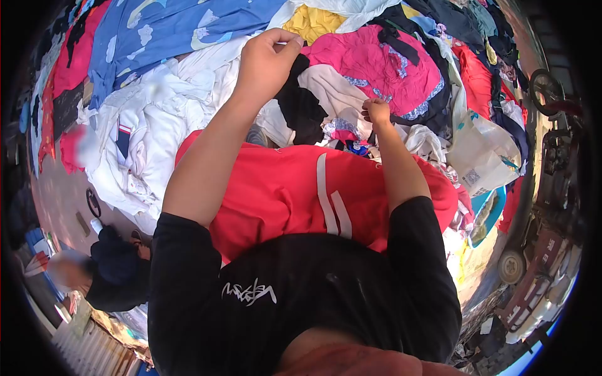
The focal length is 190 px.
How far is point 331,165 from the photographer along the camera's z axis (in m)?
0.617

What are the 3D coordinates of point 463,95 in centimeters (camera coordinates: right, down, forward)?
(85.4, -42.4, 63.5)

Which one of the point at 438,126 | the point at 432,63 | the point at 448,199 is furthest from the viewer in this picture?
the point at 438,126

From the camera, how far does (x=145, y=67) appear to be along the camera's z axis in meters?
0.662

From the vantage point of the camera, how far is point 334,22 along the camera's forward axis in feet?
1.964

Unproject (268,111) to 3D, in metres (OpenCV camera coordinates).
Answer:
(-0.119, -0.274, 0.751)

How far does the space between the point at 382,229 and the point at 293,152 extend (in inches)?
12.46

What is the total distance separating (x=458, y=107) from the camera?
0.649 m

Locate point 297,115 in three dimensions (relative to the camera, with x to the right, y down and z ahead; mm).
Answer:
(1, -249, 736)

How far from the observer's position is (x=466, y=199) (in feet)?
1.784

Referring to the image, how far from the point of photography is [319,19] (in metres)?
0.603

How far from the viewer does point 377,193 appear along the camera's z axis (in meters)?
0.501

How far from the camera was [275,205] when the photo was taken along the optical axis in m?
0.431

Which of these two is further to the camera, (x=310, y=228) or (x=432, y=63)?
(x=432, y=63)

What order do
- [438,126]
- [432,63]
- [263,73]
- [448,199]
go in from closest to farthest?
[263,73], [448,199], [432,63], [438,126]

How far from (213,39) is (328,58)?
515 mm

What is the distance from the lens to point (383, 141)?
44.7cm

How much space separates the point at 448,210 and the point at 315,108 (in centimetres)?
57.5

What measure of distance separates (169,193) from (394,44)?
832 millimetres

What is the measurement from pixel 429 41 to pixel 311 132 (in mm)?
777

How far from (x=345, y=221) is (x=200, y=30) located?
96.1 cm
